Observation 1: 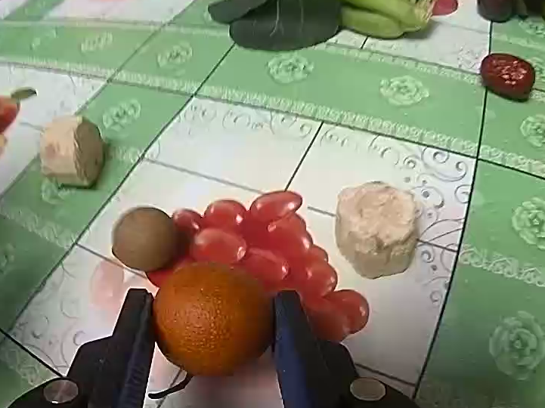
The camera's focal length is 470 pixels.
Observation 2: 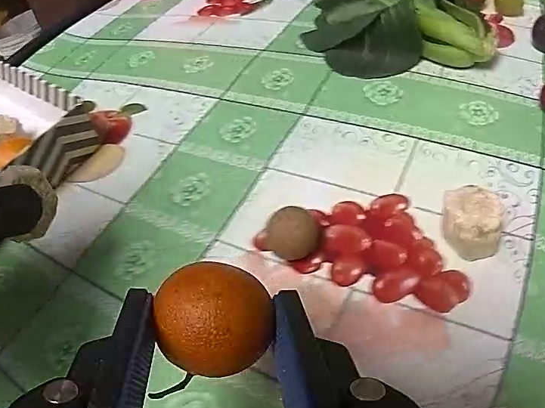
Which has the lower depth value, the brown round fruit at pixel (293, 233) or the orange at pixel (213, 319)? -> The orange.
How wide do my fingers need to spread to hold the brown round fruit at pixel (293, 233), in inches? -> 0.9 inches.
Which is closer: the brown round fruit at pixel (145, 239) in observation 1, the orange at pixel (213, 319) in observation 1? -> The orange.
